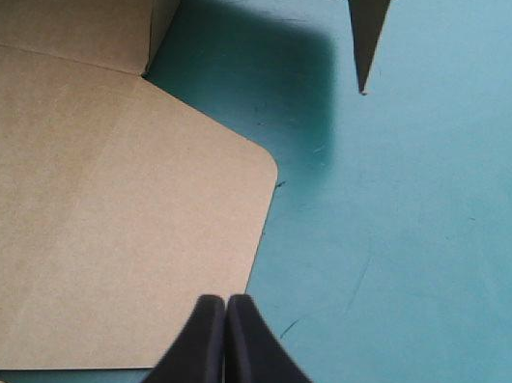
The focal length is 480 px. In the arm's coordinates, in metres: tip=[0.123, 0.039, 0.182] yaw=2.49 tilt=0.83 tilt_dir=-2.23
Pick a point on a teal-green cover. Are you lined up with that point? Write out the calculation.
Teal-green cover: pixel (413, 236)
Spot straight below the gripper: (217, 378)
Offset right in the image ≈ 0.099 m
Offset up in the image ≈ 0.071 m
Image right, in the arm's axes = (cos(yaw), sin(yaw)) = (cos(2.49), sin(2.49)) = (-0.795, 0.606)
Image up, in the arm's axes = (-sin(yaw), cos(yaw)) = (-0.606, -0.795)
Move = offset right × image right + offset up × image up = 0.099 × (-0.795, 0.606) + 0.071 × (-0.606, -0.795) = (-0.122, 0.004) m
Target = tip + move = (0.123, 0.039) + (-0.122, 0.004) = (0.001, 0.043) m
Distance to move = √((-0.122)² + 0.004²) = 0.122 m
Lined up (within 0.02 m)? 0.122 ≥ 0.02, so no
